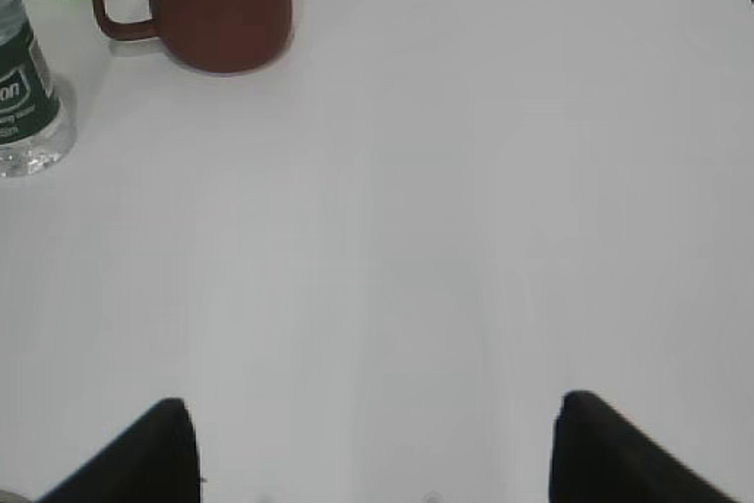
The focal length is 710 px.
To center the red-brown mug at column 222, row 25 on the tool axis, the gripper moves 8.2 centimeters to the left and 4.7 centimeters up.
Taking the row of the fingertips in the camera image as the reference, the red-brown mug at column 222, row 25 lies above it.
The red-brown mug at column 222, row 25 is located 35.2 centimeters from the end effector's fingertips.
